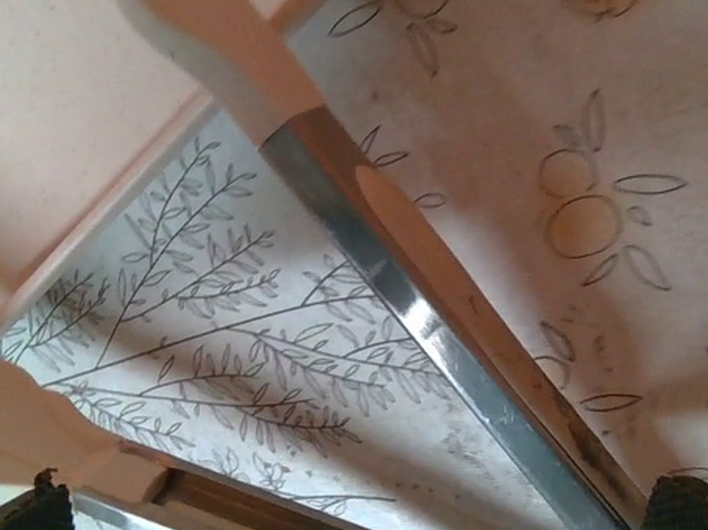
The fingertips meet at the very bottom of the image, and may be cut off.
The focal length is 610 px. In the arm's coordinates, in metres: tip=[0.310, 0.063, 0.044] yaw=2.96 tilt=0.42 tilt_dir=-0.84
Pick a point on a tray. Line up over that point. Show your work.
Tray: pixel (11, 113)
Where the gripper would land: (416, 425)
Error right in the image ≈ -0.094 m
Error up in the image ≈ 0.069 m
Image right, in the arm's axes = (cos(yaw), sin(yaw)) = (cos(2.96), sin(2.96)) = (-0.984, 0.181)
Image up, in the arm's axes = (-sin(yaw), cos(yaw)) = (-0.181, -0.984)
Move = error right × image right + error up × image up = -0.094 × (-0.984, 0.181) + 0.069 × (-0.181, -0.984) = (0.080, -0.085) m
Target = tip + move = (0.310, 0.063) + (0.080, -0.085) = (0.390, -0.022) m
Length of the move = √(0.080² + (-0.085)²) = 0.117 m
Already lined up (within 0.02 m)? 0.117 ≥ 0.02, so no
